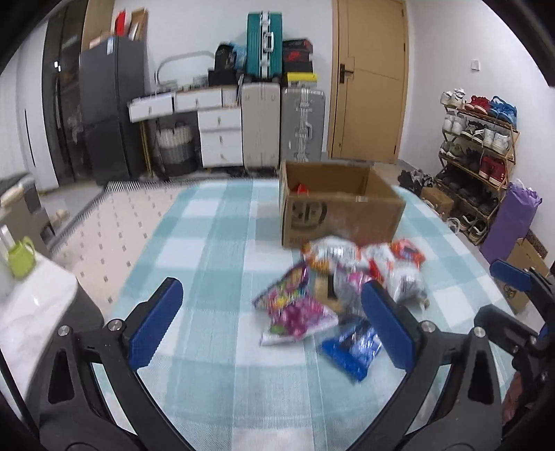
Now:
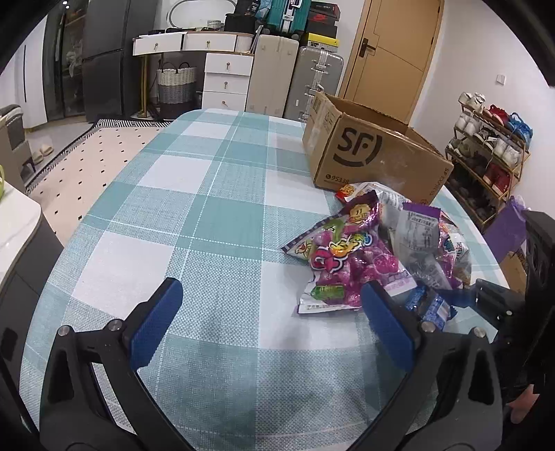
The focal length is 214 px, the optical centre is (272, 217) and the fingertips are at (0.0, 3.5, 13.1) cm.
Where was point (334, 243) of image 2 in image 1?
[278, 298]
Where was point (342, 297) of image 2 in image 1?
[289, 332]
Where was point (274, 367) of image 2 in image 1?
[245, 377]
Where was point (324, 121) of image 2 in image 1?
[283, 195]
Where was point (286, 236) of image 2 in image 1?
[257, 293]
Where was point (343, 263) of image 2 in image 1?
[281, 313]
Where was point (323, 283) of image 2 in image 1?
[274, 324]
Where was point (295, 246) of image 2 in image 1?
[260, 300]
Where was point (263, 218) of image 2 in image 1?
[241, 281]
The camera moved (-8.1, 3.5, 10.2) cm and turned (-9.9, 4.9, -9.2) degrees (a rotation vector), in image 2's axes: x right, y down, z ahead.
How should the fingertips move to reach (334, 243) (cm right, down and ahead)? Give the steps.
Match in image 1: (278, 298)
Lens distortion: small
With the camera's turn undone = (278, 298) rotated by (9.9, -4.9, 9.2) degrees = (250, 257)
Parallax in x = 250 - 334 = -84 px
Pixels from centre = 250 - 272 = -22 px
Depth = (focal length × move right - pixels from centre × move ahead) / parallax = (214 × (-8.1) - (-22) × 10.2) / (-84) = (-1733.4 - (-224.4)) / (-84) = -1509 / (-84) = 18.0 cm
Right of the camera ≈ 5.5 cm
Down from the camera ≈ 2.2 cm
Offset = (right, down, depth) - fingertips = (5.5, 2.2, 18.0) - (0.0, 3.5, 13.1) = (5.5, -1.3, 4.9) cm
Between the fingers? no
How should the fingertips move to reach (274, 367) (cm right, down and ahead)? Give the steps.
Match in image 1: (245, 377)
Lens distortion: too large to triangulate
Depth by eye ≈ 13.2 cm
Right of the camera ≈ 0.1 cm
Down from the camera ≈ 11.3 cm
Offset = (right, down, depth) - fingertips = (0.1, 11.3, 13.2) - (0.0, 3.5, 13.1) = (0.1, 7.8, 0.1) cm
Between the fingers? no
